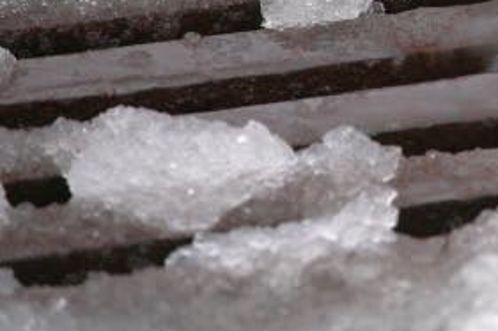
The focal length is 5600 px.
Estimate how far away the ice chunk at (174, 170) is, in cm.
231.0
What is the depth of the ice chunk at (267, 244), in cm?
228.3
